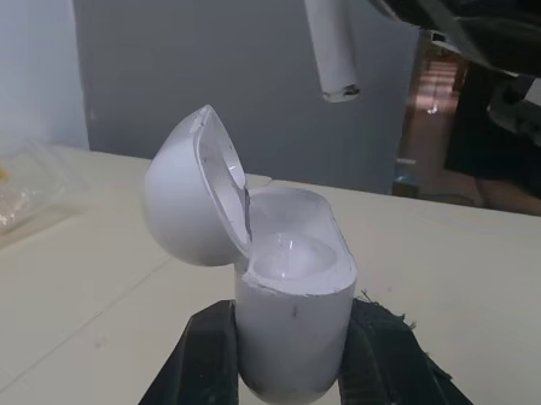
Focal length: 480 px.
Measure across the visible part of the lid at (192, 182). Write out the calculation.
Real size ≈ 2.5 cm
Edges: (184, 118), (204, 264)
Size in pixels = √((204 − 184)² + (264 − 118)²) = 147 px
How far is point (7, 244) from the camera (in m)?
0.431
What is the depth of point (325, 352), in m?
0.079
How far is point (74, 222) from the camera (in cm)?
47.5
